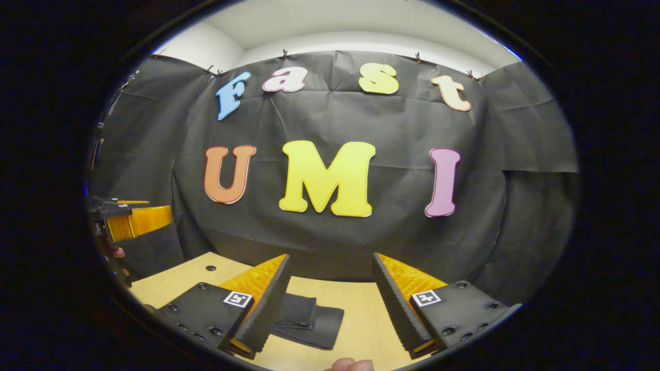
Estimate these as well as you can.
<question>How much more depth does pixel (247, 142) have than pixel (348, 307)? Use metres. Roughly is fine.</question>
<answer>0.19 m.</answer>
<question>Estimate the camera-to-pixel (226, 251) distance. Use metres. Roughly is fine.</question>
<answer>0.66 m.</answer>
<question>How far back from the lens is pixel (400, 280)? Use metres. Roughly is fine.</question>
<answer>0.09 m.</answer>
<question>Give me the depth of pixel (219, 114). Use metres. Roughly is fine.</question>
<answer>0.63 m.</answer>
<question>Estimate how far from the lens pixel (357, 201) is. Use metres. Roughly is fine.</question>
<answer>0.59 m.</answer>
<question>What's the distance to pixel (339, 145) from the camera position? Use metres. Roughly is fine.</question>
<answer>0.60 m.</answer>
